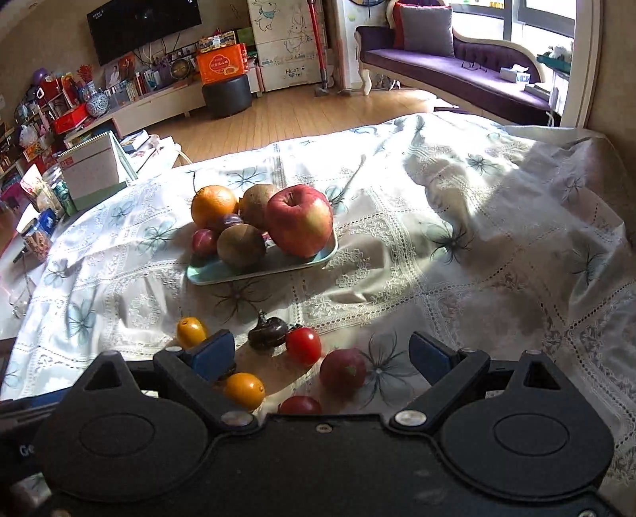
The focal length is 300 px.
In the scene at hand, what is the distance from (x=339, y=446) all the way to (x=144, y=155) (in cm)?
116.5

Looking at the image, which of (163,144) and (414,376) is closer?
(414,376)

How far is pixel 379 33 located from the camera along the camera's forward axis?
5.635 feet

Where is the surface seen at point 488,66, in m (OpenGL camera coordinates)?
(0.990, 1.185, -1.306)

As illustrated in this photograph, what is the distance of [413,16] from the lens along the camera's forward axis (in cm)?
143.3

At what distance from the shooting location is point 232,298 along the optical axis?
0.34 m

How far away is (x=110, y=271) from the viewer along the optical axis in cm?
37.3

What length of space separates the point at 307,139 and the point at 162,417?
2.118ft

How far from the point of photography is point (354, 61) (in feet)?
6.67

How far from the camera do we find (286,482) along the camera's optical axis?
0.04 m

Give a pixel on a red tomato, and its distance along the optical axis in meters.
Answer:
[303,345], 0.269 meters

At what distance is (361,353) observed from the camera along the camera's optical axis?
274 mm

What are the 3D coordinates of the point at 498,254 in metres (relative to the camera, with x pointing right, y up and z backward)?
(0.201, 0.008, -0.303)

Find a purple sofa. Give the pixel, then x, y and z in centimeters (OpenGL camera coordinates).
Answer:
[456, 67], at (70.3, 103.9, -122.4)

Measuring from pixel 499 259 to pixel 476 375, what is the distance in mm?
283

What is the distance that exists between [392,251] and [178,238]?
30.2 cm

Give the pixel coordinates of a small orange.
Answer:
(243, 390)

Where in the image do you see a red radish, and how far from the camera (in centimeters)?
(342,372), 23.9 centimeters

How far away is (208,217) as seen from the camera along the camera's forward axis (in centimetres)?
37.4

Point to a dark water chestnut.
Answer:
[268, 331]

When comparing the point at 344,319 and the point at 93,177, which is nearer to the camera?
the point at 344,319

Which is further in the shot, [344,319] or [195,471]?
[344,319]
